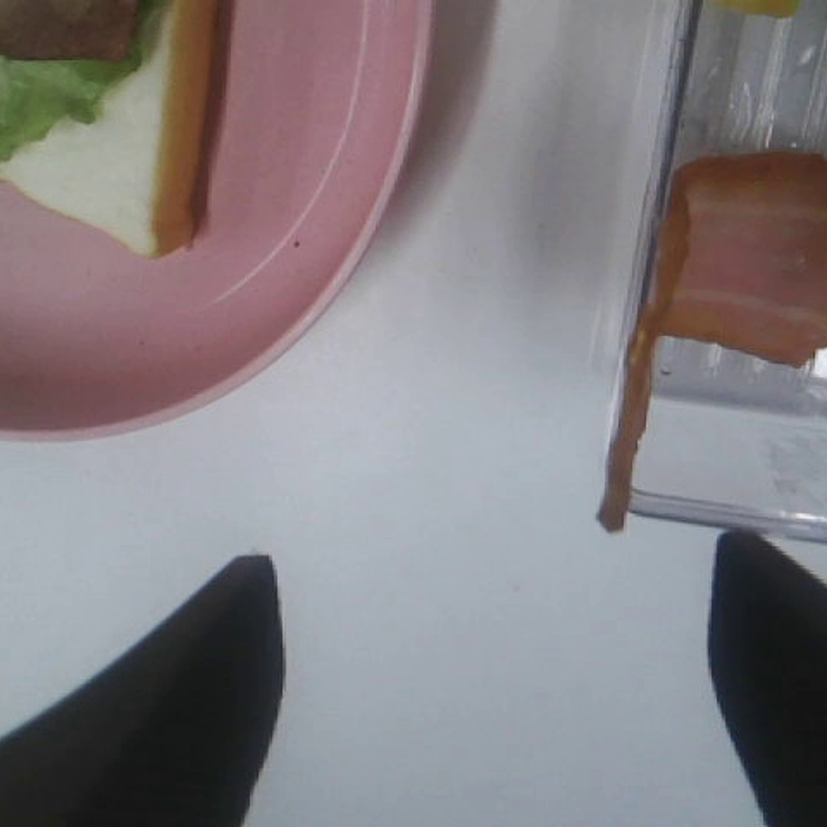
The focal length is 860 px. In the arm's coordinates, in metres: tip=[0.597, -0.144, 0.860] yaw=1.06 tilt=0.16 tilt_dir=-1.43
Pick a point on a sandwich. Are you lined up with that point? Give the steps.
Sandwich: at (71, 102)
Where the gripper would land: (526, 311)
Error right in the picture ≈ -0.099 m
Error up in the picture ≈ 0.051 m
Picture right, in the arm's axes = (cos(yaw), sin(yaw)) = (cos(1.06), sin(1.06)) = (0.489, 0.872)
Picture up, in the arm's axes = (-sin(yaw), cos(yaw)) = (-0.872, 0.489)
Move = error right × picture right + error up × picture up = -0.099 × (0.489, 0.872) + 0.051 × (-0.872, 0.489) = (-0.093, -0.061) m
Goal = tip + move = (0.597, -0.144) + (-0.093, -0.061) = (0.504, -0.205) m
Distance to move = √((-0.093)² + (-0.061)²) = 0.111 m
Lined up (within 0.02 m)? 0.111 ≥ 0.02, so no
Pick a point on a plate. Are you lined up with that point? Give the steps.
Plate: at (68, 336)
Where the gripper would land: (526, 311)
Error right in the picture ≈ -0.118 m
Error up in the picture ≈ -0.010 m
Picture right, in the arm's axes = (cos(yaw), sin(yaw)) = (cos(1.06), sin(1.06)) = (0.489, 0.872)
Picture up, in the arm's axes = (-sin(yaw), cos(yaw)) = (-0.872, 0.489)
Move = error right × picture right + error up × picture up = -0.118 × (0.489, 0.872) + (-0.010) × (-0.872, 0.489) = (-0.049, -0.108) m
Goal = tip + move = (0.597, -0.144) + (-0.049, -0.108) = (0.548, -0.252) m
Distance to move = √((-0.049)² + (-0.108)²) = 0.119 m
Lined up (within 0.02 m)? 0.119 ≥ 0.02, so no
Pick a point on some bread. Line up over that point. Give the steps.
Bread: at (118, 173)
Where the gripper would land: (526, 311)
Error right in the picture ≈ -0.091 m
Error up in the picture ≈ 0.036 m
Picture right, in the arm's axes = (cos(yaw), sin(yaw)) = (cos(1.06), sin(1.06)) = (0.489, 0.872)
Picture up, in the arm's axes = (-sin(yaw), cos(yaw)) = (-0.872, 0.489)
Move = error right × picture right + error up × picture up = -0.091 × (0.489, 0.872) + 0.036 × (-0.872, 0.489) = (-0.076, -0.062) m
Goal = tip + move = (0.597, -0.144) + (-0.076, -0.062) = (0.521, -0.206) m
Distance to move = √((-0.076)² + (-0.062)²) = 0.098 m
Lined up before the move (within 0.02 m)? 0.098 ≥ 0.02, so no
